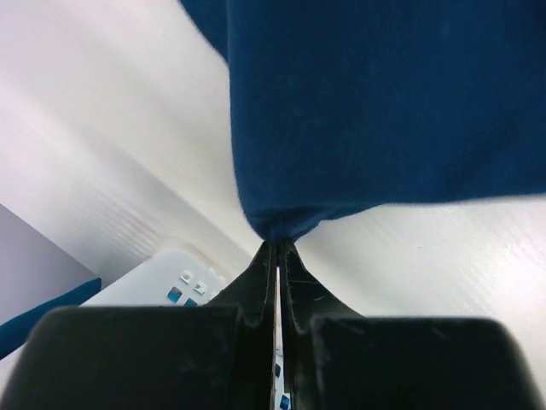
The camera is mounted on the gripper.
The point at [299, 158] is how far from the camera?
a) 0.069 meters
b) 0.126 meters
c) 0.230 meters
b
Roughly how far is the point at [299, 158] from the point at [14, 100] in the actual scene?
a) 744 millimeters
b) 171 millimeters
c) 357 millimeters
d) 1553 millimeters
b
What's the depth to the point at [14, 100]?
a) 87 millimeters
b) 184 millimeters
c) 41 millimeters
b
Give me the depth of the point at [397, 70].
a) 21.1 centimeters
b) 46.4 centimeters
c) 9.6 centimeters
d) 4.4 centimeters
c
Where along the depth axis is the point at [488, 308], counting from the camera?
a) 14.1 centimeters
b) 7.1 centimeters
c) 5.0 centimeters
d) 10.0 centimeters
a
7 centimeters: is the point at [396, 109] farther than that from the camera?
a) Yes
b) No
a
